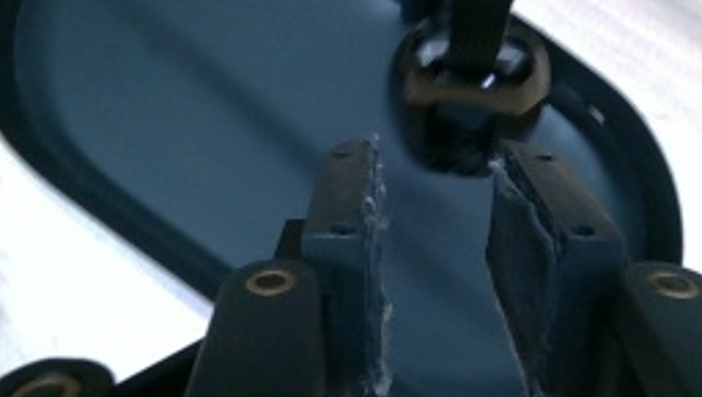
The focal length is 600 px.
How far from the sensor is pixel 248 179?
0.823ft

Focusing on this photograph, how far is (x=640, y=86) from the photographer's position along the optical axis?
25.0cm

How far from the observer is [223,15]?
0.255 metres

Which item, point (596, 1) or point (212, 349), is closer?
point (212, 349)

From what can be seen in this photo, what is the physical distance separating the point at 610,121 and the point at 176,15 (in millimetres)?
189

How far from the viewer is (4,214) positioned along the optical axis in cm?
25.5

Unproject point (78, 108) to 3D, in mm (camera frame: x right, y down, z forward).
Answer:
(-114, -38, 255)

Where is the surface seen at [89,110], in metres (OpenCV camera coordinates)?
(-0.110, -0.037, 0.255)

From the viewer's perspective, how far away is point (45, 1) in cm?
25.8

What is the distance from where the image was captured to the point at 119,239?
0.828 ft

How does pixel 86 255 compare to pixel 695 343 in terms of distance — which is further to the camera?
pixel 86 255

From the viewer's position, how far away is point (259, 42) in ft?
0.831

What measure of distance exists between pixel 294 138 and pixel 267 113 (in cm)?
1.6

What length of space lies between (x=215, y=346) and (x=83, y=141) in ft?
0.712

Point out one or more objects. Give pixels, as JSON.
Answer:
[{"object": "stand post", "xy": [475, 17]}]

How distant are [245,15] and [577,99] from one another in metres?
0.146

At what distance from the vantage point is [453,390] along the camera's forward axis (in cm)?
24.2
